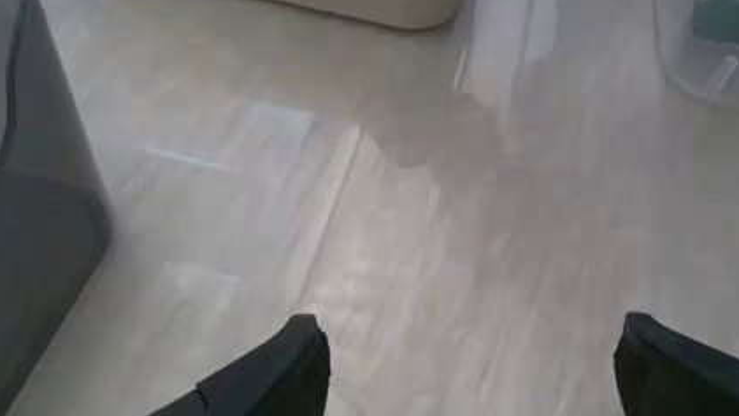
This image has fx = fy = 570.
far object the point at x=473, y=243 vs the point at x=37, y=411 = The point at x=473, y=243
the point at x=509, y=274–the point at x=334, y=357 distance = 69 mm
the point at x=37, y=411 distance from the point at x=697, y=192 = 247 mm
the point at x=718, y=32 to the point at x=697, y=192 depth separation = 47 mm
